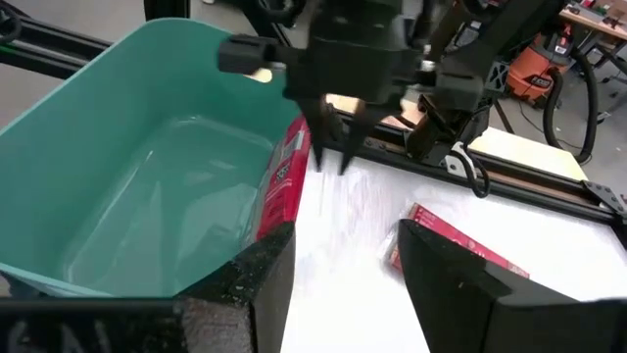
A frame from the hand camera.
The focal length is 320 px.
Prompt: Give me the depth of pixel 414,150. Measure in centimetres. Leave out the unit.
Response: 45.1

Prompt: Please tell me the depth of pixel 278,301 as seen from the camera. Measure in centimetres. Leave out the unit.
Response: 7.8

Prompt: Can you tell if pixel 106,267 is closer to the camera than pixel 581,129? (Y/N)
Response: Y.

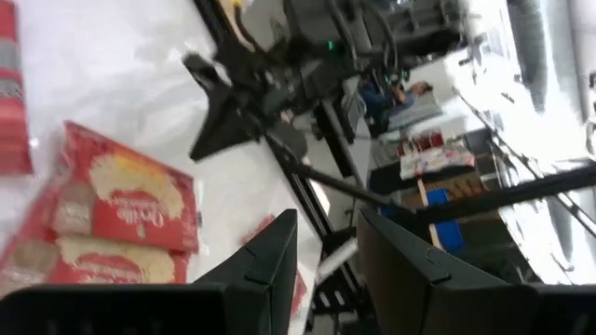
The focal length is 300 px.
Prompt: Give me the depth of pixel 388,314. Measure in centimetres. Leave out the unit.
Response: 7.9

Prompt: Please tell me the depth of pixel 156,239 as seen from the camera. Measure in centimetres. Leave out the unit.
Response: 30.8

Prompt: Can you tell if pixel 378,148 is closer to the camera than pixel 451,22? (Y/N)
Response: N.

